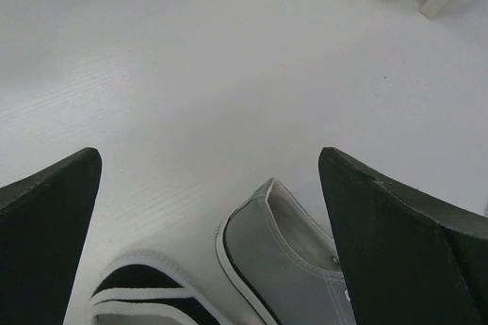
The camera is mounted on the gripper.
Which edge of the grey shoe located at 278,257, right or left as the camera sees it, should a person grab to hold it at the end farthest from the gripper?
Right.
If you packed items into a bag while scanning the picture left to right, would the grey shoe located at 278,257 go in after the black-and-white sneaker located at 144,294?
Yes.
